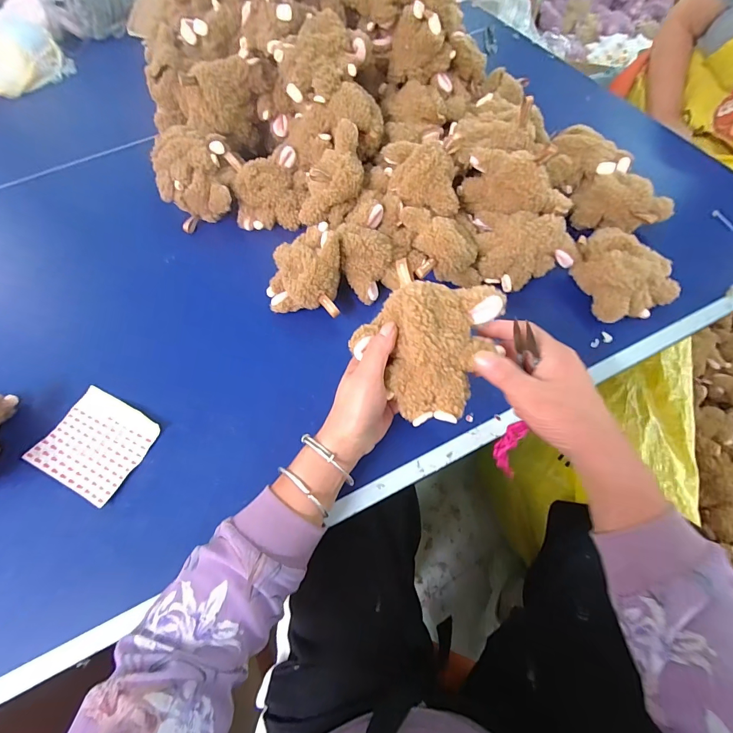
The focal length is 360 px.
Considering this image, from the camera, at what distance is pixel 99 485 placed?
1.284 feet

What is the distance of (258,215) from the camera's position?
1.766ft

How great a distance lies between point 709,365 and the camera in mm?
725

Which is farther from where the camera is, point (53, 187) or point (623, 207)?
point (53, 187)

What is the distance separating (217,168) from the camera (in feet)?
1.719

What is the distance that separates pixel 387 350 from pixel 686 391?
0.560 metres

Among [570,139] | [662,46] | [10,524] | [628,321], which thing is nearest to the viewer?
[10,524]

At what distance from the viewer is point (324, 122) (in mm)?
483

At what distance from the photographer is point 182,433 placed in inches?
16.33

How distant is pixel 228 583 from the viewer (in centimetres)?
28.9

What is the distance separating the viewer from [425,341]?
1.003 feet

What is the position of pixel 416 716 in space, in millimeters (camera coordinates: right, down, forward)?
(49, 347, 361)

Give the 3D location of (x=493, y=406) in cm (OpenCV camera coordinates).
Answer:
(14.2, 4.4, 40.6)

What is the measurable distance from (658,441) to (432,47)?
2.163 feet

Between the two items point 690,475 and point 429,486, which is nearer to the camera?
point 690,475

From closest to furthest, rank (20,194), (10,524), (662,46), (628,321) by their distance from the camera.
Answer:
(10,524)
(628,321)
(20,194)
(662,46)

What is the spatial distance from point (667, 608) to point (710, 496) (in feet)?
1.959

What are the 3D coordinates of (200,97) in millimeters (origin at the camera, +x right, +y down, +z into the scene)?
(-237, -383, 518)

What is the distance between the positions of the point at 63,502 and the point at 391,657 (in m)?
0.396

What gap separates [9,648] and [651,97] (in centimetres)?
132.2

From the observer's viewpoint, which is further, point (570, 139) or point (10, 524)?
point (570, 139)

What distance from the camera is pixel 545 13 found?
1311 millimetres

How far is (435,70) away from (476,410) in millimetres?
479
